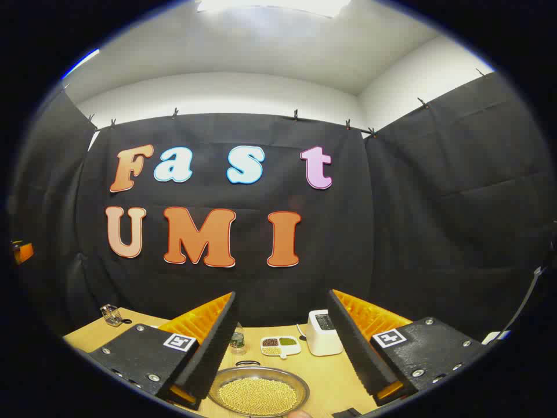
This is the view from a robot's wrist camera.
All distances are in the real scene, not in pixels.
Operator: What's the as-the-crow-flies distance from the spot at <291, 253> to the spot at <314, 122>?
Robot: ~0.92 m
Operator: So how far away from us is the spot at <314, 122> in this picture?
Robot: ~1.07 m
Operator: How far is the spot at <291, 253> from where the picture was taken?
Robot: ~0.89 m
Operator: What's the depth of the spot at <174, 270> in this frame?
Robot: ~0.74 m
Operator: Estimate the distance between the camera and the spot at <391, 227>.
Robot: ~0.86 m
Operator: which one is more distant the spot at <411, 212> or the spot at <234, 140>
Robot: The spot at <234, 140>
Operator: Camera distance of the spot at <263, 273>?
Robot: ~0.84 m
